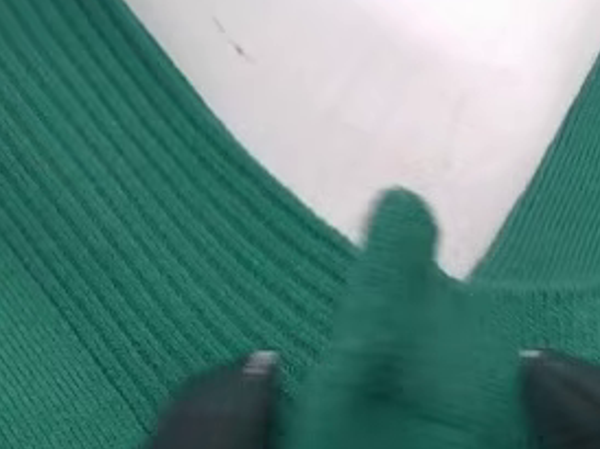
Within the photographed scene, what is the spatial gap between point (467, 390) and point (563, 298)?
2.9 cm

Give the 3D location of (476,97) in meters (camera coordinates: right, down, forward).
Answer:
(0.031, -0.022, 0.153)

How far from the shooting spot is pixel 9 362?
0.115m

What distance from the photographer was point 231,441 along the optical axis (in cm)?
7.2

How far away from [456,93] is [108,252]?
0.224 feet

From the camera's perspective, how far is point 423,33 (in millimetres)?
159

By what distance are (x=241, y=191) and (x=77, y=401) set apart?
3.9cm

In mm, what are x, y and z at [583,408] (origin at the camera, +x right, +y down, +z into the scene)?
(26, 17, 77)

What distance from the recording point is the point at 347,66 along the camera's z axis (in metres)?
0.152

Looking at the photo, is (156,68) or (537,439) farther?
(156,68)

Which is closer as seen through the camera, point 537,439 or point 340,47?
point 537,439

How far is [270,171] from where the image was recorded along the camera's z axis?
13.6 centimetres

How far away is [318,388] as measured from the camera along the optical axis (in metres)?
0.092

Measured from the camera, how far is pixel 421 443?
0.301 feet

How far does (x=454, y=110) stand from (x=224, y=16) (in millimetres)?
44

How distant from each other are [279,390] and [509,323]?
4.4cm

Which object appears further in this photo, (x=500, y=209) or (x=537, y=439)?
(x=500, y=209)

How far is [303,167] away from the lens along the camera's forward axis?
13.9 centimetres

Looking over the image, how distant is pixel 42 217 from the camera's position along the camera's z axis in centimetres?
12.6

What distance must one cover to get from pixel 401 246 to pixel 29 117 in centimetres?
6.1

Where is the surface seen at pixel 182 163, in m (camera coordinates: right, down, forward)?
(-0.017, -0.009, 0.130)
